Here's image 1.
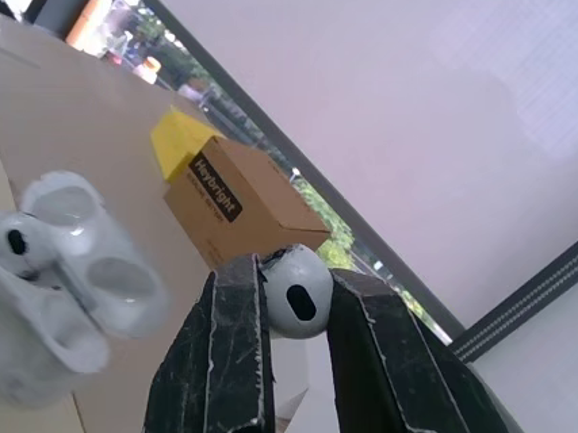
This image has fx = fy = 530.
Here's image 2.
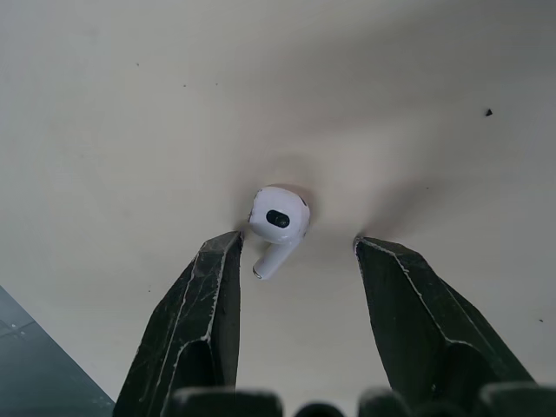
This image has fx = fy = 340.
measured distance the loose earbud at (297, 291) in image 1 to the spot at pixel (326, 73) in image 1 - 0.843 metres
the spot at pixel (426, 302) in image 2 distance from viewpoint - 0.068 metres
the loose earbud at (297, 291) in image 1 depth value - 0.090 metres
